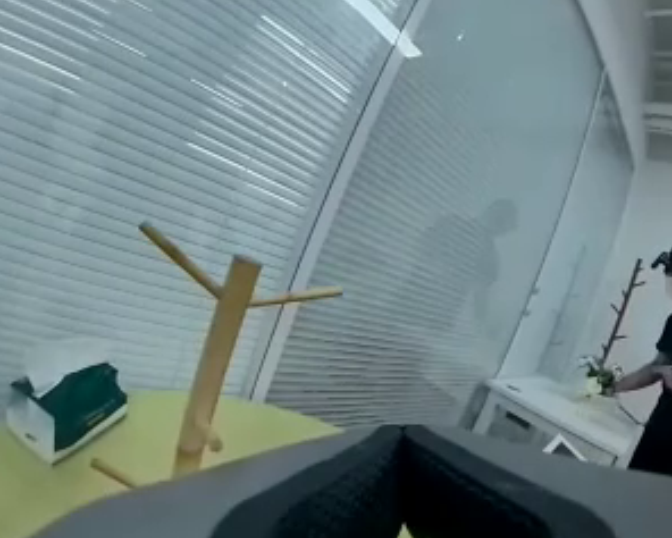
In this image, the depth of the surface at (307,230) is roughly 69.6 centimeters.
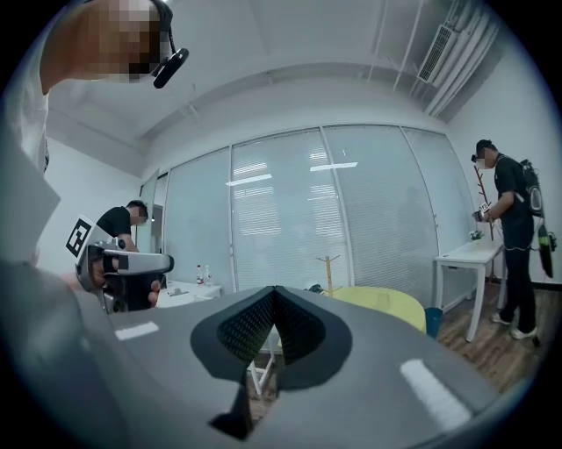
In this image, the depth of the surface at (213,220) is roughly 131.3 centimeters.
